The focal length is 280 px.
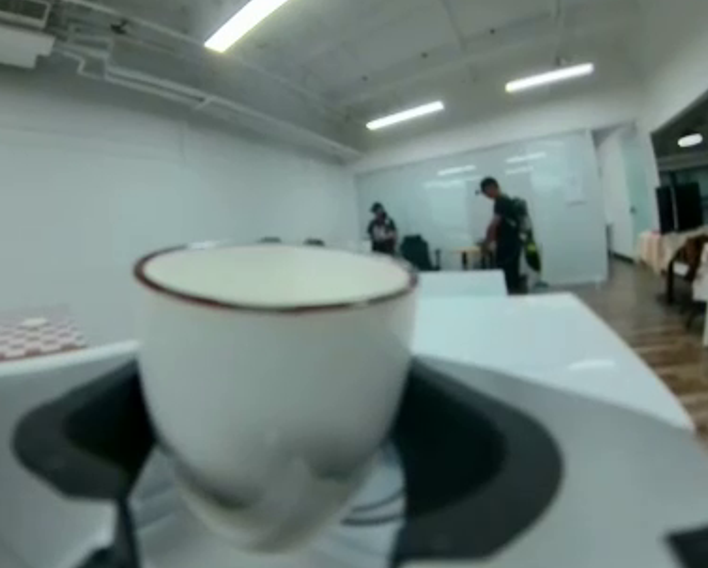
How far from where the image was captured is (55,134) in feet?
4.691

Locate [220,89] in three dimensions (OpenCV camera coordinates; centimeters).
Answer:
(-160.2, -246.5, 275.7)

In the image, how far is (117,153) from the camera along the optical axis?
6.582 ft

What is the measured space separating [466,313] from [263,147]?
422.1 centimetres

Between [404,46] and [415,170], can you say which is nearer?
[404,46]

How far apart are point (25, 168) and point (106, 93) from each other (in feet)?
3.985

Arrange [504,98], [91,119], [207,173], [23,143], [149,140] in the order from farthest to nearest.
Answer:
1. [504,98]
2. [207,173]
3. [149,140]
4. [91,119]
5. [23,143]

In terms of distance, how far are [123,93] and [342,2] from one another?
9.084 feet

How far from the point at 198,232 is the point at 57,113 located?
2049 mm

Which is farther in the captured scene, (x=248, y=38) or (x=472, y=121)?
(x=472, y=121)

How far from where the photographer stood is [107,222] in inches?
80.36

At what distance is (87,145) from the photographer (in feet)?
5.666

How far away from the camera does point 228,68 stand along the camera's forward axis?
277.5 cm

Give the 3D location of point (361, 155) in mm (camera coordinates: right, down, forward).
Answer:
(251, -2678, 5660)

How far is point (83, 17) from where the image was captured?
40.03 inches

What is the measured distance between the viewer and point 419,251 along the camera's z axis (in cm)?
508.5

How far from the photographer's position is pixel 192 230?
9.415 ft

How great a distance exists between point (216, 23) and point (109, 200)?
2407mm

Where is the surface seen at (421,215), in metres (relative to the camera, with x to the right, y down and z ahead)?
(1.287, -1.234, 5.303)

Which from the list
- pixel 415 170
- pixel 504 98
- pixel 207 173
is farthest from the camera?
pixel 415 170

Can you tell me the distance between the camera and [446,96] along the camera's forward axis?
4.571 m

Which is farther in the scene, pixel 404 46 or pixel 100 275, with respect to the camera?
pixel 404 46

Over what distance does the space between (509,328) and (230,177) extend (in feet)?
12.234
